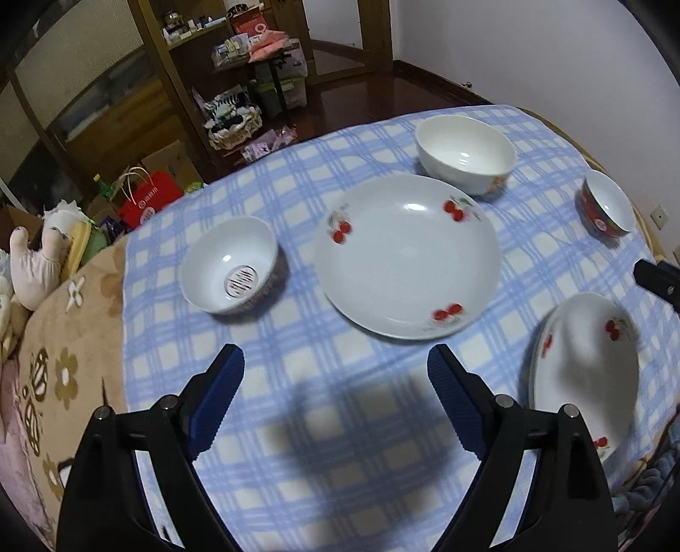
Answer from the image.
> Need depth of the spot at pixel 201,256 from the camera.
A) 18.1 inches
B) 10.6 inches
B
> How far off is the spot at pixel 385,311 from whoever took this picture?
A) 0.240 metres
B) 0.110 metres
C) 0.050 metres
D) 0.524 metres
A
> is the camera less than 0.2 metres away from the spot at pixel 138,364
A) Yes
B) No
B
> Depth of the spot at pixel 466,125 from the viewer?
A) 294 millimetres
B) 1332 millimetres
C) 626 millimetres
A
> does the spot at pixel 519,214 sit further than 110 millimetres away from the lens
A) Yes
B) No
A
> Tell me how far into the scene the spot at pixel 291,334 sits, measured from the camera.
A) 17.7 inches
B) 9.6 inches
B
